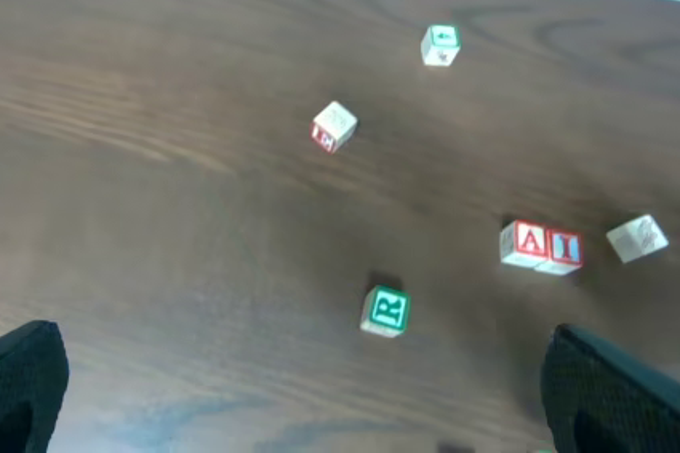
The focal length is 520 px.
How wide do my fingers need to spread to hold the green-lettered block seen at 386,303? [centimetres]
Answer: It's about 3.6 centimetres across.
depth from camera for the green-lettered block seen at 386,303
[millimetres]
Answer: Its depth is about 407 millimetres.
